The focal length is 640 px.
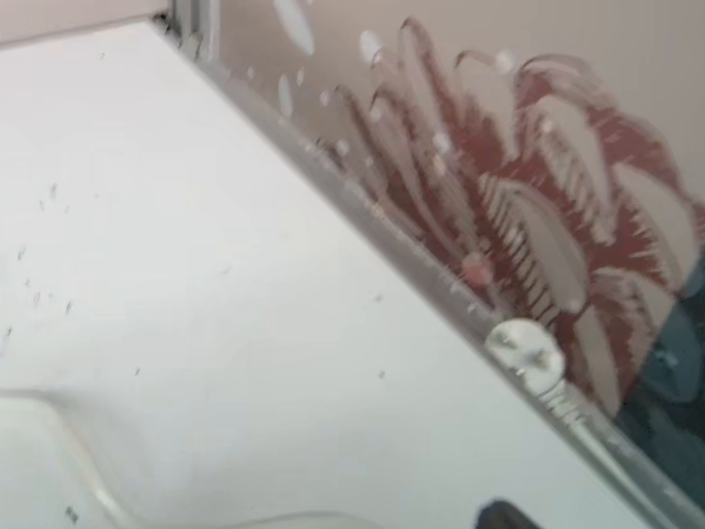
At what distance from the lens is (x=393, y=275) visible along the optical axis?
33.8 centimetres

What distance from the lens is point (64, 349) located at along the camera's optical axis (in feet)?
0.87

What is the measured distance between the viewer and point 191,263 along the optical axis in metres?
0.32

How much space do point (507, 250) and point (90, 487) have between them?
0.23 meters

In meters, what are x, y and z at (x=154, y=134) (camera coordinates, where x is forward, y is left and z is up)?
(0.389, 0.123, 0.076)

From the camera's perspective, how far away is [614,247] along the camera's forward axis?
319mm

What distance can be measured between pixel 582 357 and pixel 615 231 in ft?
0.22

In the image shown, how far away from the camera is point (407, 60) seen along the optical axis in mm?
371

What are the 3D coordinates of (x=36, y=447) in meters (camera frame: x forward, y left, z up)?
(0.233, 0.119, -0.067)

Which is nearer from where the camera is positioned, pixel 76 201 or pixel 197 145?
pixel 76 201

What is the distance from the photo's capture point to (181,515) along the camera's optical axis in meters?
0.23

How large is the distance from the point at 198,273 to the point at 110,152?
112 millimetres

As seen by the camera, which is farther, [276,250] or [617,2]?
[276,250]

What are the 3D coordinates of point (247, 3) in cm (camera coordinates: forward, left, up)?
(50.0, 8.2, 19.6)

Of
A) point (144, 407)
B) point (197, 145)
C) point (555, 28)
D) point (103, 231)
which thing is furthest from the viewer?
point (197, 145)

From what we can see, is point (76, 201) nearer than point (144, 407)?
No

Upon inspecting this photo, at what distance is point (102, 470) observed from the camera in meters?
0.23

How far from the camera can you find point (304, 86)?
46.9cm

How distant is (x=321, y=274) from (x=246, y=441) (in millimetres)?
96

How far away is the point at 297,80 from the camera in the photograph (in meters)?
0.48

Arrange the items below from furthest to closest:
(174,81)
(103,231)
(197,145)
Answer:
(174,81)
(197,145)
(103,231)

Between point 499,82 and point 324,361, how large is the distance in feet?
0.49

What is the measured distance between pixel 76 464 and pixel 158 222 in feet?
0.44
